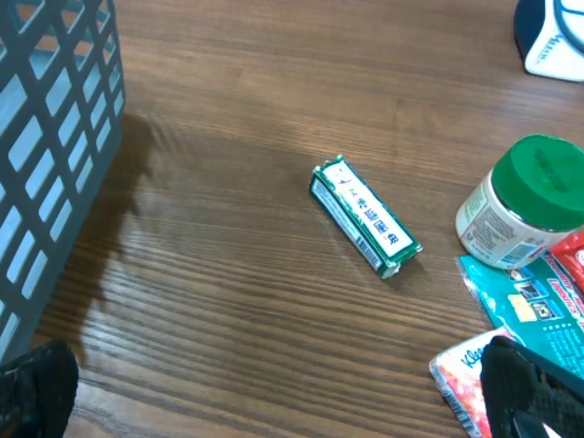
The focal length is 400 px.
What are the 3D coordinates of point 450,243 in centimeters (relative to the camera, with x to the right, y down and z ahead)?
(12.8, 2.0, 32.3)

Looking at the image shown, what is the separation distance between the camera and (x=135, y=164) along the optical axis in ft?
1.074

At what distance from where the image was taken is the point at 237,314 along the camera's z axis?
270mm

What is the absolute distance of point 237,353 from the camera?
256 millimetres

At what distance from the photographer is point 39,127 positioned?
18.9cm

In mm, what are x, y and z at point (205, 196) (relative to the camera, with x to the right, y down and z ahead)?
(-71, -18, 319)

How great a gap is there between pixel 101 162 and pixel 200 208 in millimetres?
80

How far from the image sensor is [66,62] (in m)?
0.199

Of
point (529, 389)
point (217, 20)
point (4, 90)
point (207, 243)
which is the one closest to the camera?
point (529, 389)

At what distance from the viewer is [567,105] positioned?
1.452 ft

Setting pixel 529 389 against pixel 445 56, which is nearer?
pixel 529 389

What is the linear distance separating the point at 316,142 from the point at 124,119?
177 mm

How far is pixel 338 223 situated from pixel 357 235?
21mm

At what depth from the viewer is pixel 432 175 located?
362 millimetres

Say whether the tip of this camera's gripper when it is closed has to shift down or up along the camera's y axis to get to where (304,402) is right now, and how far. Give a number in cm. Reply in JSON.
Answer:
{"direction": "down", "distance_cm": 8.0}

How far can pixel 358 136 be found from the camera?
0.377m

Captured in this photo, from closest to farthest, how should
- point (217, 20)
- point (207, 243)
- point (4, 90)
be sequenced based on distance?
point (4, 90)
point (207, 243)
point (217, 20)

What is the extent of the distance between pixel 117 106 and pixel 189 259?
0.423ft

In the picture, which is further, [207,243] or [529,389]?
[207,243]

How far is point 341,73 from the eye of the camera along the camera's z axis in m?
0.426

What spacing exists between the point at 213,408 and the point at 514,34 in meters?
0.553

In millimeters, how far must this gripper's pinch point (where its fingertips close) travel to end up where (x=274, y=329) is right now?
177

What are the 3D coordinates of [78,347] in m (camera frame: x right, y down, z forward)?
(-0.136, 0.081, 0.245)

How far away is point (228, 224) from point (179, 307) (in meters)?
0.074

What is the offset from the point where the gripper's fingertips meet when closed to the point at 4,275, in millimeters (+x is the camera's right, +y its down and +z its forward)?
(-133, -7, 87)

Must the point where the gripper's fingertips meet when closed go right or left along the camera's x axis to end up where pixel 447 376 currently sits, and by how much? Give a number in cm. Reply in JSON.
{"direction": "right", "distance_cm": 9.9}

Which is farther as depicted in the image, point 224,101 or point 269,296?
point 224,101
